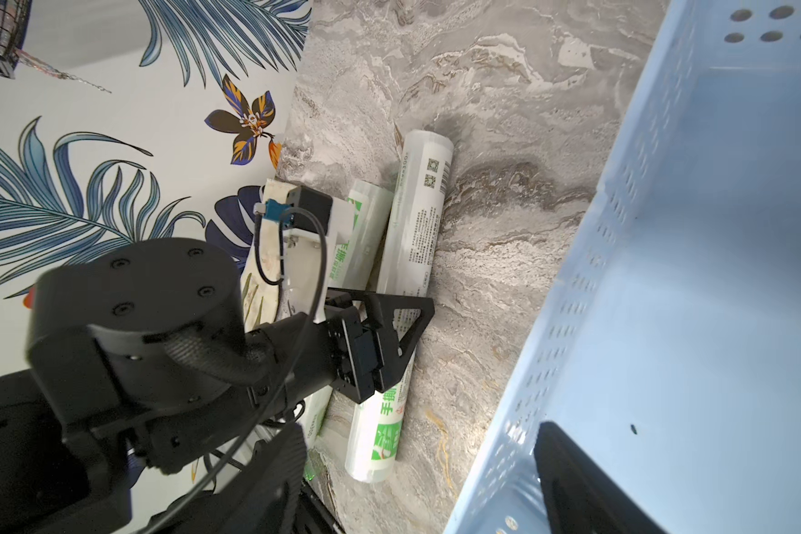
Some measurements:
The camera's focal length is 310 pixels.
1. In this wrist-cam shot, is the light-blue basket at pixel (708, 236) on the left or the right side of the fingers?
right
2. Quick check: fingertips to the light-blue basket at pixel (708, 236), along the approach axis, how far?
approx. 11.3 cm
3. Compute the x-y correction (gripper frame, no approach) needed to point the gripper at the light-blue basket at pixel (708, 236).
right: 17.3 cm, then up: 2.1 cm
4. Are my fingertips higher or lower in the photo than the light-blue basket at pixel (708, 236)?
lower
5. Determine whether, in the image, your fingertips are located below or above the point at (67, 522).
above
